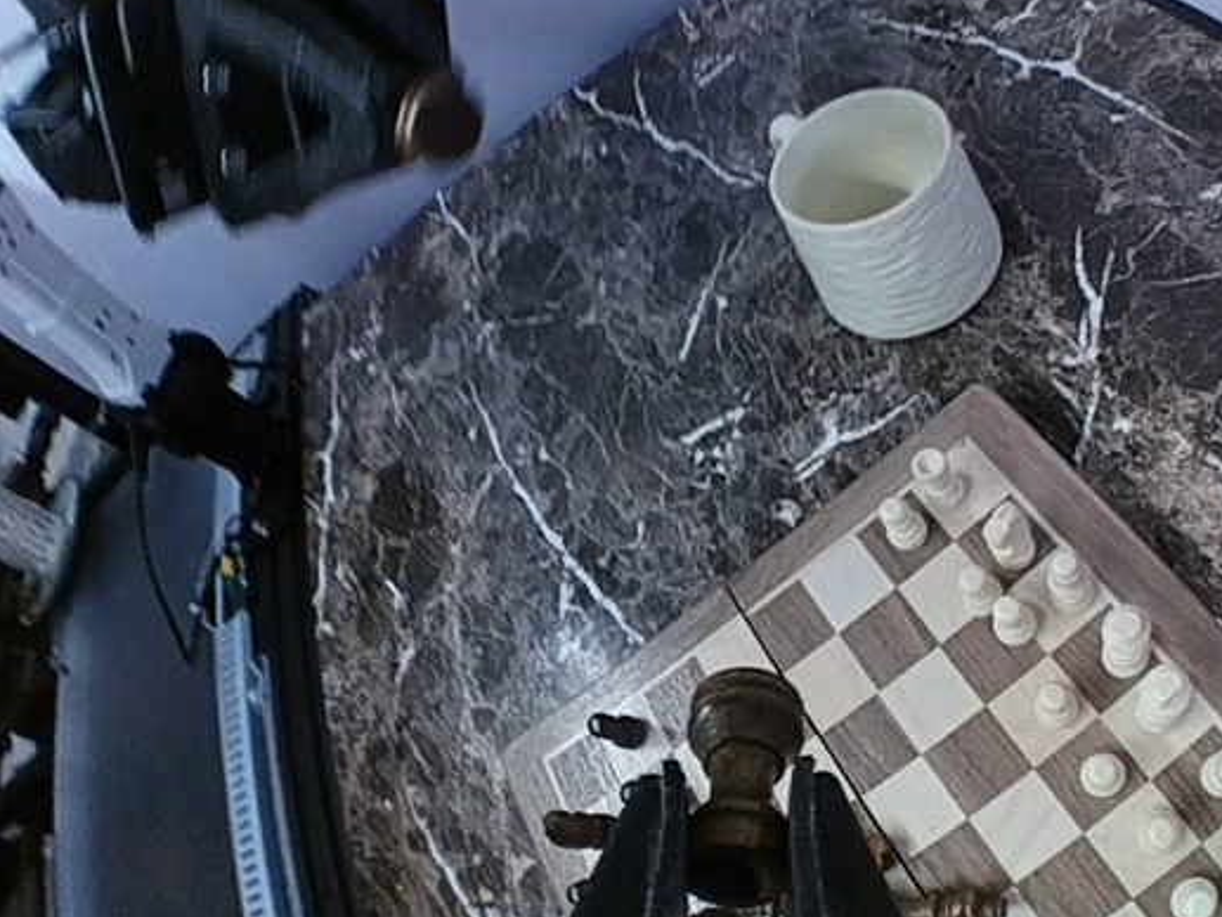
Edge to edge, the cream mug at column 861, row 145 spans 8.8 cm.
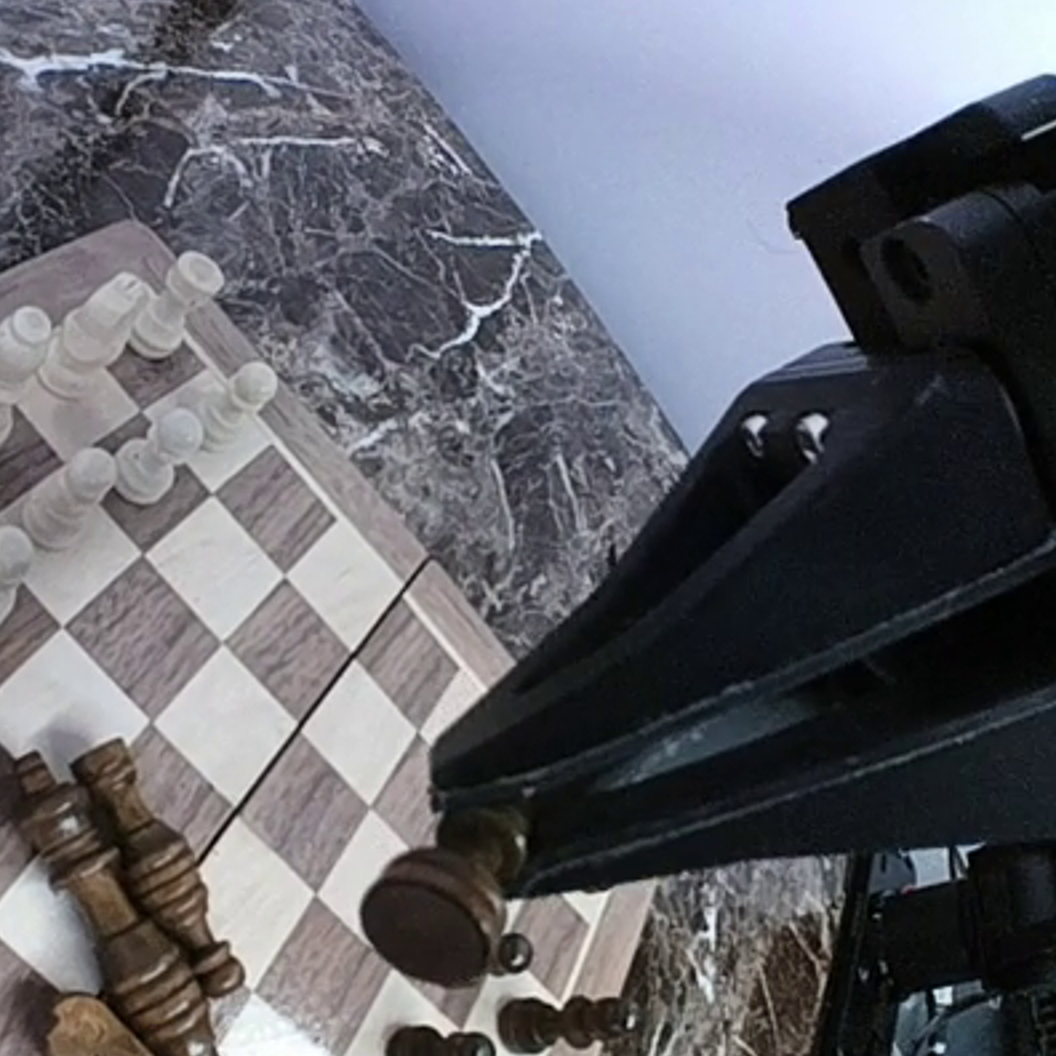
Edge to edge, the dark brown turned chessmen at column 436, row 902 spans 1.3 cm.
